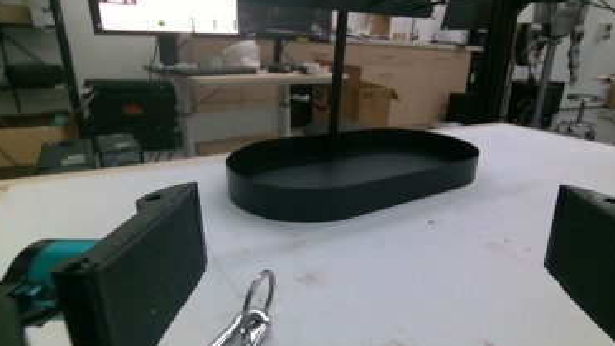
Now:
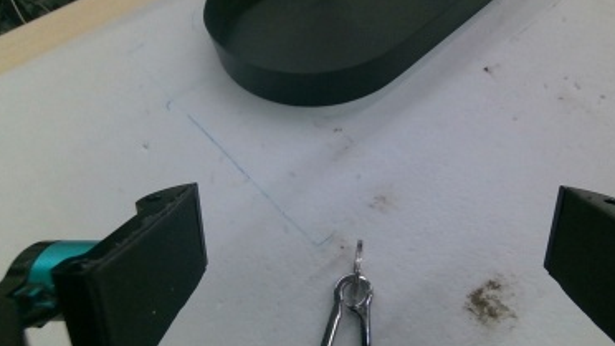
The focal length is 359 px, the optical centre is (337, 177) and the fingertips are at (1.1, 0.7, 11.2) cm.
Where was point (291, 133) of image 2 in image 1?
[258, 232]
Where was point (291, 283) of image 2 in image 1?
[201, 316]
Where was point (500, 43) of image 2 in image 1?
[445, 211]
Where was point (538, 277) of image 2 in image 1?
out of view
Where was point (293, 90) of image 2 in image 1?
[271, 203]
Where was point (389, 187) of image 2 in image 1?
[320, 272]
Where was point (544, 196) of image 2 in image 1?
[461, 298]
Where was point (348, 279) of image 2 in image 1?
[251, 316]
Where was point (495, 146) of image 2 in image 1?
[423, 262]
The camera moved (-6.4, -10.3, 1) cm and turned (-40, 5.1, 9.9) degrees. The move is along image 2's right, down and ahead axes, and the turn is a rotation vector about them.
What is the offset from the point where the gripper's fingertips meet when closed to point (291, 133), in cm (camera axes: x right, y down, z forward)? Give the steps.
Same point in image 1: (258, 232)
Lens distortion: small
Without the rotation = (258, 232) rotated by (40, -5.1, -9.9) degrees = (196, -22)
Disparity in y = -22 - 133 = -155 px
Pixels from centre = -22 - 177 = -199 px
Depth = (focal length * move down - pixels from centre * move ahead) / disparity = (359 * (-10.3) - (-199) * 1) / (-155) = (-3697.7 - (-199)) / (-155) = -3498.7 / (-155) = 22.6 cm
Right of the camera = (x - centre x) * depth / focal length = (291 - 337) * 22.6 / 359 = -2.9 cm
Down from the camera = (y - centre y) * depth / focal length = (133 - 177) * 22.6 / 359 = -2.8 cm
Offset = (right, down, depth) - fingertips = (-2.9, -2.8, 22.6) - (1.1, 0.7, 11.2) = (-4.0, -3.5, 11.4) cm
Between the fingers? no
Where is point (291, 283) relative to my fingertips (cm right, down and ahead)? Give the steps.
Same point in image 1: (201, 316)
Lens distortion: small
Without the rotation = (201, 316) rotated by (40, -5.1, -9.9) degrees = (172, 81)
Disparity in y = 81 - 283 = -202 px
Pixels from centre = 81 - 177 = -96 px
Depth = (focal length * move down - pixels from centre * move ahead) / disparity = (359 * (-10.3) - (-96) * 1) / (-202) = (-3697.7 - (-96)) / (-202) = -3601.7 / (-202) = 17.8 cm
Right of the camera = (x - centre x) * depth / focal length = (291 - 337) * 17.8 / 359 = -2.3 cm
Down from the camera = (y - centre y) * depth / focal length = (283 - 177) * 17.8 / 359 = 5.3 cm
Offset = (right, down, depth) - fingertips = (-2.3, 5.3, 17.8) - (1.1, 0.7, 11.2) = (-3.4, 4.6, 6.6) cm
Between the fingers? no
